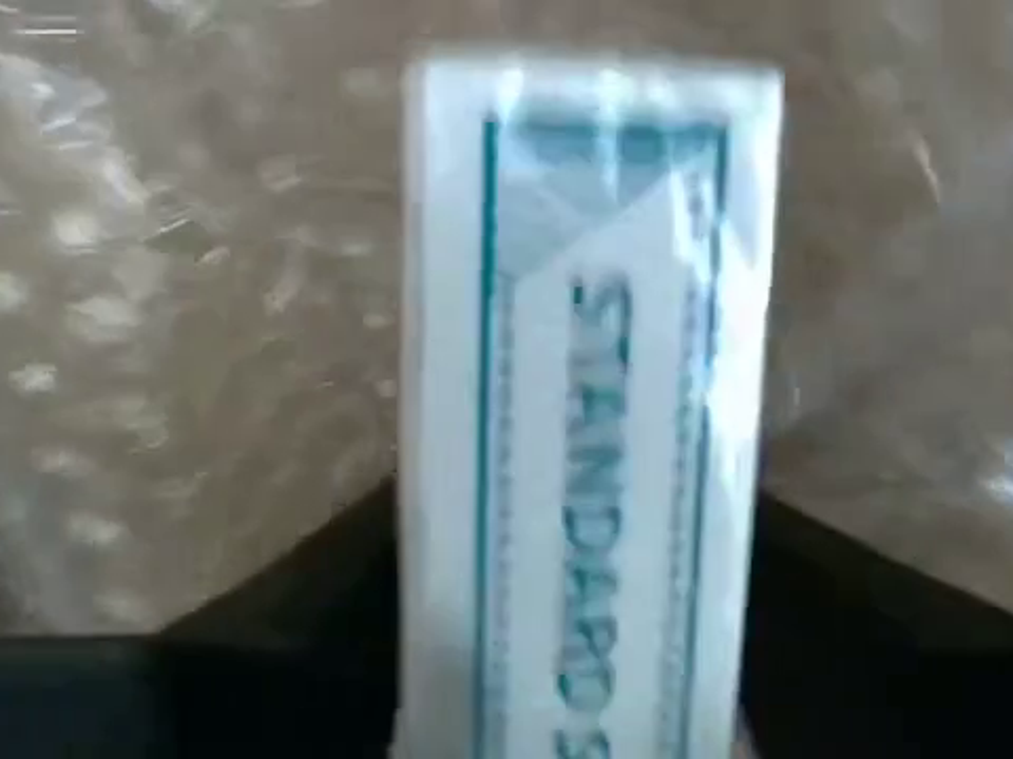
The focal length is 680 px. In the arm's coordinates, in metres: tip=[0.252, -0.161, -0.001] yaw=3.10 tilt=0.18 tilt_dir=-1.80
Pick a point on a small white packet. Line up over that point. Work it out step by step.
Small white packet: pixel (594, 401)
Where the gripper would land: (563, 495)
Error right in the picture ≈ -0.003 m
Error up in the picture ≈ 0.025 m
Picture right, in the arm's axes = (cos(yaw), sin(yaw)) = (cos(3.10), sin(3.10)) = (-0.999, 0.042)
Picture up, in the arm's axes = (-sin(yaw), cos(yaw)) = (-0.042, -0.999)
Move = error right × picture right + error up × picture up = -0.003 × (-0.999, 0.042) + 0.025 × (-0.042, -0.999) = (0.002, -0.025) m
Target = tip + move = (0.252, -0.161) + (0.002, -0.025) = (0.254, -0.186) m
Distance to move = √(0.002² + (-0.025)²) = 0.025 m
Lined up before moving (within 0.02 m)? 0.025 ≥ 0.02, so no
